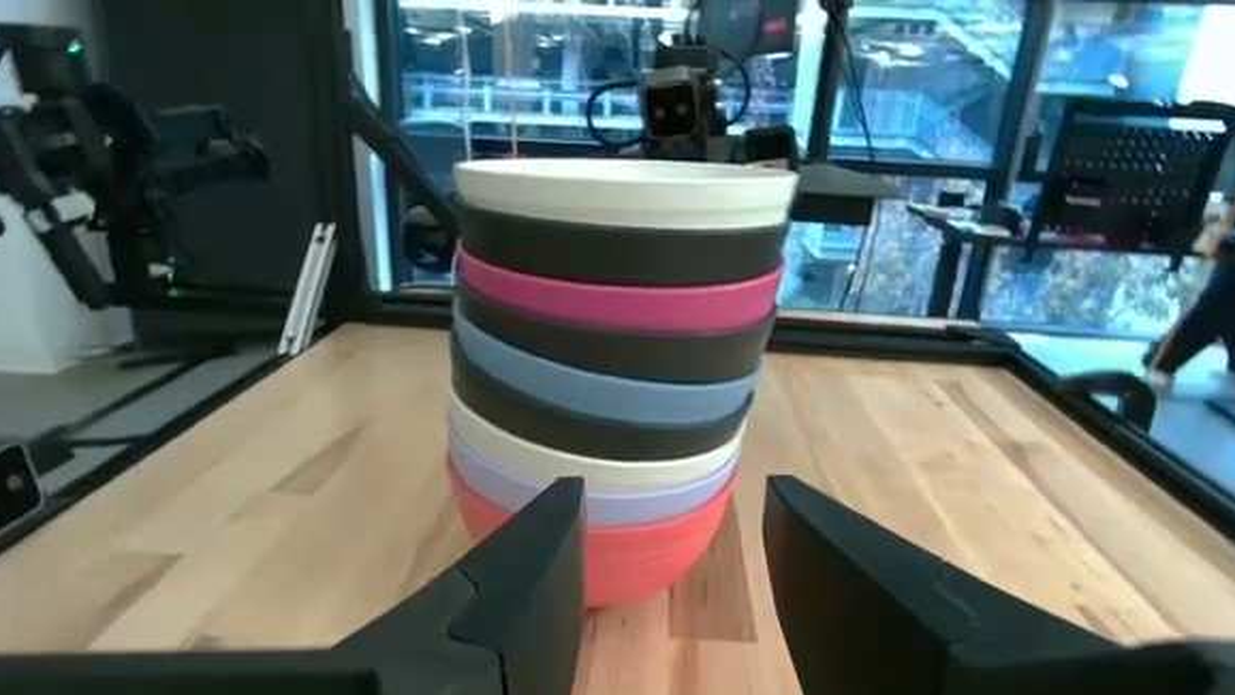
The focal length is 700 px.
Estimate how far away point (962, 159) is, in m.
3.66
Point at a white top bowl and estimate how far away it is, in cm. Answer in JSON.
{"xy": [588, 191], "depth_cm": 24.4}
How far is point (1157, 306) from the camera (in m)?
3.69
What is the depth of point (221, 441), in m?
0.51
